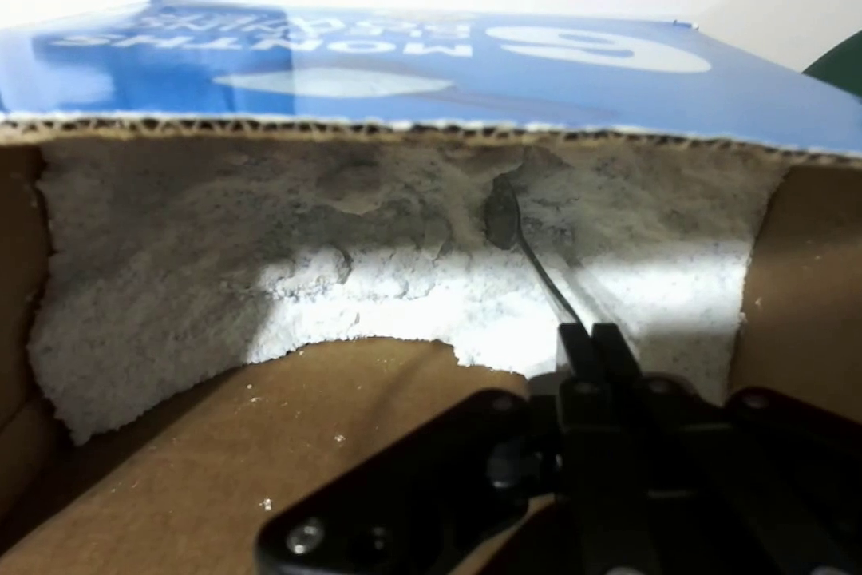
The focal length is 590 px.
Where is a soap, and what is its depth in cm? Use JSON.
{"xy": [394, 275], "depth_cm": 30.3}
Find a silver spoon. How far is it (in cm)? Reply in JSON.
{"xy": [502, 216], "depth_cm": 28.2}
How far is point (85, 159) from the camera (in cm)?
23.1
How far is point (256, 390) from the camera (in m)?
0.28
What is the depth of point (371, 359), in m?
0.30
